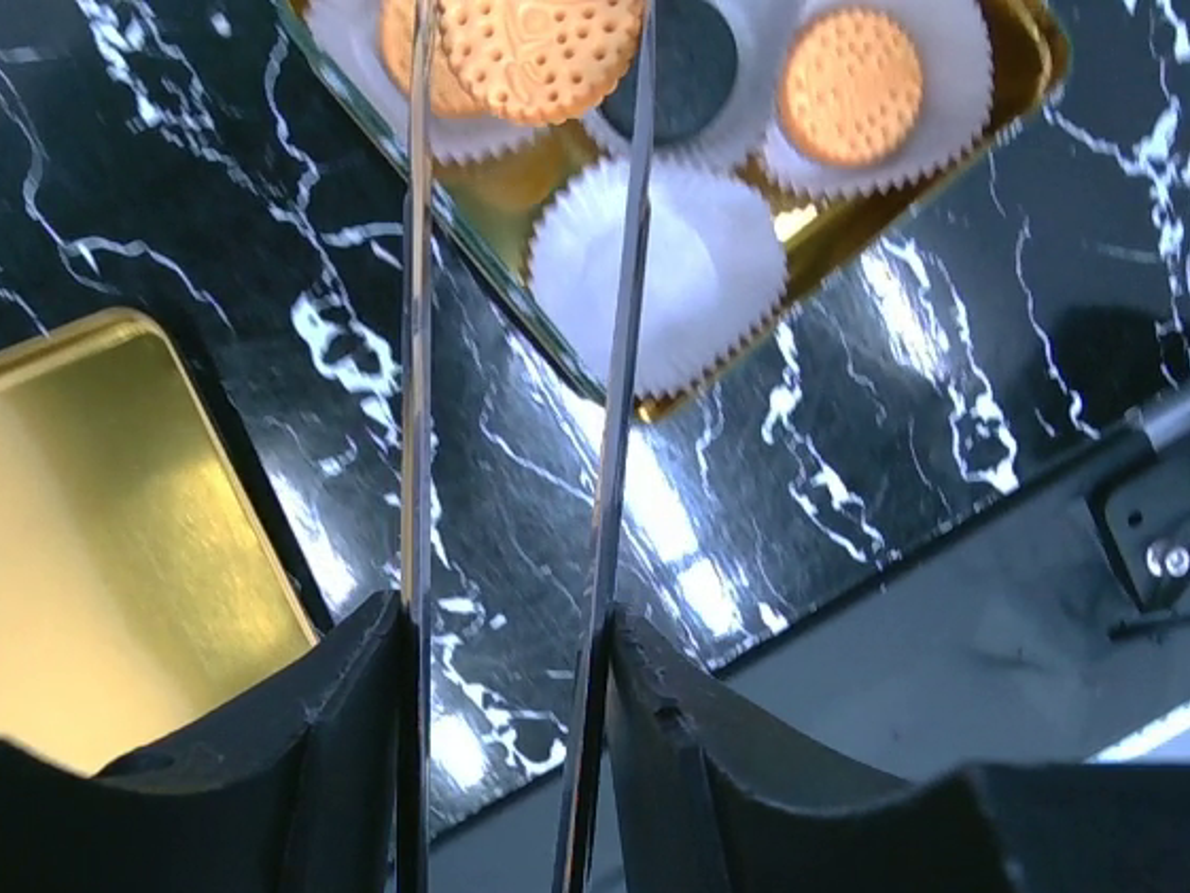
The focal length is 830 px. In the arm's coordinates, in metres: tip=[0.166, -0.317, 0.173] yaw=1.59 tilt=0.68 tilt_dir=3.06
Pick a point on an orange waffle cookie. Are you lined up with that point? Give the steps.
Orange waffle cookie: pixel (395, 37)
Where the gripper would land if it went straight down: (477, 484)
Error right in the image ≈ -0.027 m
Error up in the image ≈ 0.146 m
Image right, in the arm's axes = (cos(yaw), sin(yaw)) = (cos(1.59), sin(1.59)) = (-0.019, 1.000)
Image up, in the arm's axes = (-sin(yaw), cos(yaw)) = (-1.000, -0.019)
Move = error right · image right + error up · image up = -0.027 · (-0.019, 1.000) + 0.146 · (-1.000, -0.019) = (-0.145, -0.030) m
Goal = tip + move = (0.166, -0.317) + (-0.145, -0.030) = (0.021, -0.347) m
Length of the move = √((-0.145)² + (-0.030)²) = 0.148 m
Lined up (within 0.02 m)? 0.148 ≥ 0.02, so no
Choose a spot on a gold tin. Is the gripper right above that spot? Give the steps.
Gold tin: pixel (64, 584)
Where the gripper would land if it went straight down: (477, 484)
Error right in the image ≈ -0.154 m
Error up in the image ≈ -0.037 m
Image right, in the arm's axes = (cos(yaw), sin(yaw)) = (cos(1.59), sin(1.59)) = (-0.019, 1.000)
Image up, in the arm's axes = (-sin(yaw), cos(yaw)) = (-1.000, -0.019)
Move = error right · image right + error up · image up = -0.154 · (-0.019, 1.000) + (-0.037) · (-1.000, -0.019) = (0.040, -0.153) m
Goal = tip + move = (0.166, -0.317) + (0.040, -0.153) = (0.206, -0.470) m
Length of the move = √(0.040² + (-0.153)²) = 0.158 m
Lined up (within 0.02 m)? 0.158 ≥ 0.02, so no
